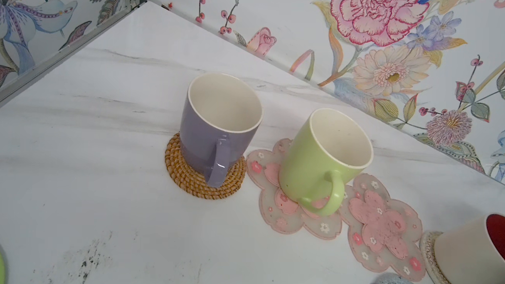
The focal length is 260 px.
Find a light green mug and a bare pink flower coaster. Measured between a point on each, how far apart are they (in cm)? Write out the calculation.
Light green mug: at (320, 161), depth ~ 27.9 cm
Bare pink flower coaster: at (381, 225), depth ~ 38.4 cm
Offset in the image plane ~ 15.3 cm
Depth offset = 38.4 - 27.9 = 10.5 cm
Straight-line distance = sqrt(offset in the image plane**2 + depth offset**2) = sqrt(15.3**2 + 10.5**2) = 18.6 cm
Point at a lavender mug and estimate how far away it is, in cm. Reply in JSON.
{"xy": [216, 130], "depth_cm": 25.7}
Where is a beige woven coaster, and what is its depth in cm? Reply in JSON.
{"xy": [433, 269], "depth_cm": 36.6}
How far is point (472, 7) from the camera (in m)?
0.441
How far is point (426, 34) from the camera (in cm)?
48.2
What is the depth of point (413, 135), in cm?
61.3
